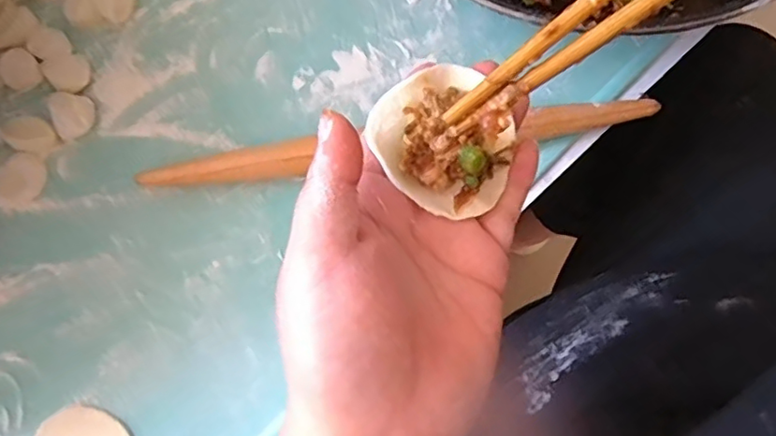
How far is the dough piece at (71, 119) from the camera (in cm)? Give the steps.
Edge pixels: (69, 93), (69, 141)
Physical size ≈ 3.2 cm
Size in pixels = 141 - 93 = 48 px
Focal length ≈ 600 px
Distance = focal length · physical size / size in pixels = 600 · 3.2 / 48 = 40.0 cm
